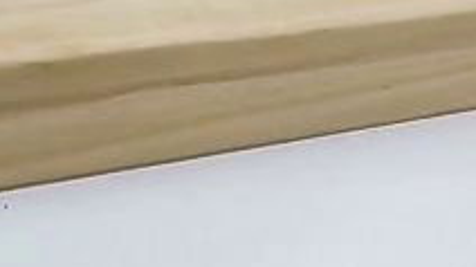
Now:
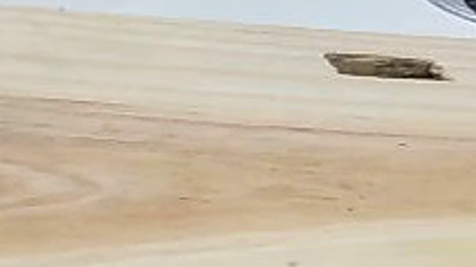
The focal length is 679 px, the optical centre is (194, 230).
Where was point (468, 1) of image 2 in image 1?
out of view
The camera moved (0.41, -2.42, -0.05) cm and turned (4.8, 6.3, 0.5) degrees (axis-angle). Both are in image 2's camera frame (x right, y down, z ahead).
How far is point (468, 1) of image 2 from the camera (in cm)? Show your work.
Same point in image 1: out of view, so can't triangulate
Depth by eye ~ 33.2 cm
